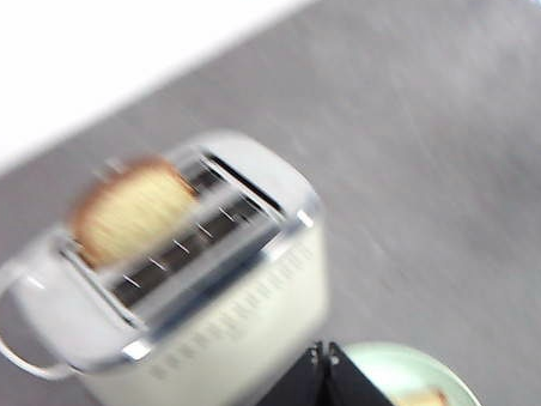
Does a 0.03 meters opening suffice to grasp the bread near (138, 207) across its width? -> no
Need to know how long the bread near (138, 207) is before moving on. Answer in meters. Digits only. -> 0.098
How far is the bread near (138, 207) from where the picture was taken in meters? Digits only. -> 0.448
